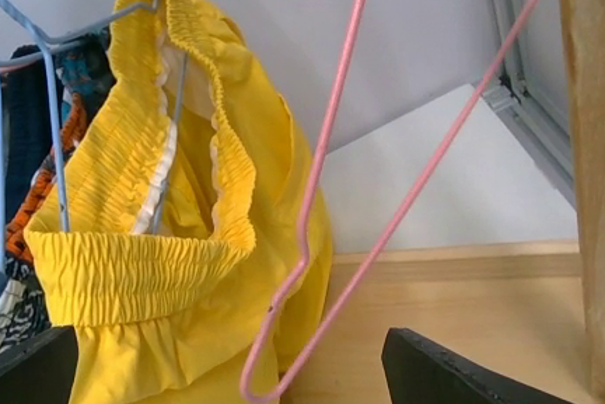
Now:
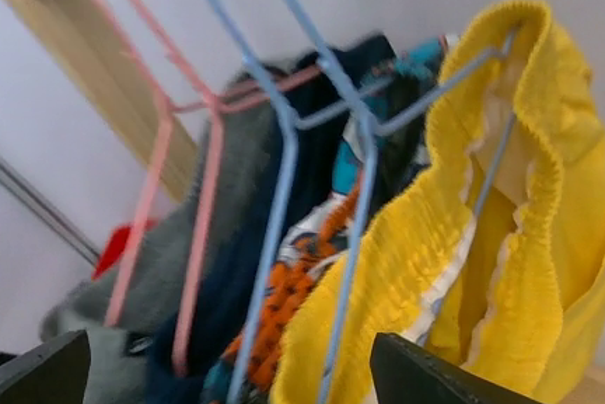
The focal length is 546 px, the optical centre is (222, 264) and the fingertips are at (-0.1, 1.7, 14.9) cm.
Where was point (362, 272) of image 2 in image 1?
[89, 166]
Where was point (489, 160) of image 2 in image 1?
[176, 87]
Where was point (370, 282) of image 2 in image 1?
[100, 173]
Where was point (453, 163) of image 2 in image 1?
[142, 85]
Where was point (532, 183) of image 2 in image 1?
[213, 95]
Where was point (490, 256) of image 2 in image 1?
[207, 158]
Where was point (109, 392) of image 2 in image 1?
out of view
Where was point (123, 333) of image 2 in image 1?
out of view
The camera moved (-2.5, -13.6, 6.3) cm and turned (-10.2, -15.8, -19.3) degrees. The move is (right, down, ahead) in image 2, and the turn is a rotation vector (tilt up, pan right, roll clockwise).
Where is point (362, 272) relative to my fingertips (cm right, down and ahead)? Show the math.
Match in image 1: (89, 166)
Lens distortion: small
With the camera's turn undone = (89, 166) rotated by (10.2, 15.8, 19.3) degrees = (294, 51)
Disparity in y = 51 - 272 = -221 px
Pixels from centre = 51 - 264 = -213 px
Depth = (focal length * move down - pixels from centre * move ahead) / disparity = (546 * (-13.6) - (-213) * 6.3) / (-221) = (-7425.6 - (-1341.9)) / (-221) = -6083.7 / (-221) = 27.5 cm
Right of the camera = (x - centre x) * depth / focal length = (362 - 222) * 27.5 / 546 = 7.1 cm
Down from the camera = (y - centre y) * depth / focal length = (272 - 264) * 27.5 / 546 = 0.4 cm
Offset = (right, down, depth) - fingertips = (7.1, 0.4, 27.5) - (-0.1, 1.7, 14.9) = (7.2, -1.3, 12.6) cm
Would closing now pinch that exact spot? no
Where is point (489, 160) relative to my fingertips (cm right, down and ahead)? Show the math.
Match in image 1: (176, 87)
Lens distortion: small
With the camera's turn undone = (176, 87) rotated by (10.2, 15.8, 19.3) degrees = (415, -14)
Disparity in y = -14 - 160 = -174 px
Pixels from centre = -14 - 264 = -278 px
Depth = (focal length * move down - pixels from centre * move ahead) / disparity = (546 * (-13.6) - (-278) * 6.3) / (-174) = (-7425.6 - (-1751.4)) / (-174) = -5674.2 / (-174) = 32.6 cm
Right of the camera: about 16.2 cm
Down from the camera: about -6.3 cm
Offset = (right, down, depth) - fingertips = (16.2, -6.3, 32.6) - (-0.1, 1.7, 14.9) = (16.3, -8.0, 17.7) cm
Would closing now pinch that exact spot? no
